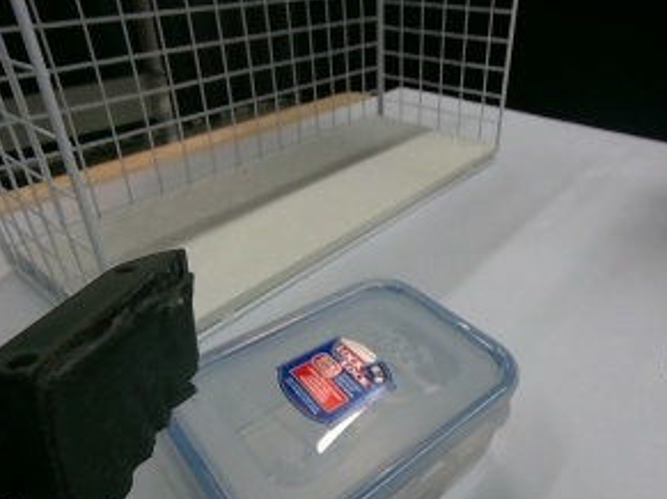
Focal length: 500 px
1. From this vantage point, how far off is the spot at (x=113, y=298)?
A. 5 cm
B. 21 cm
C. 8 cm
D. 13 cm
C
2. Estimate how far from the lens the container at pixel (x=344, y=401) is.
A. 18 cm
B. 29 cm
A
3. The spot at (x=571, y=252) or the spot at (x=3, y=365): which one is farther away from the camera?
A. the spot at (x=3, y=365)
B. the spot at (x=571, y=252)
B
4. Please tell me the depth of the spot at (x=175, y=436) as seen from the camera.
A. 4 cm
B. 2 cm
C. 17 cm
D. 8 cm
C
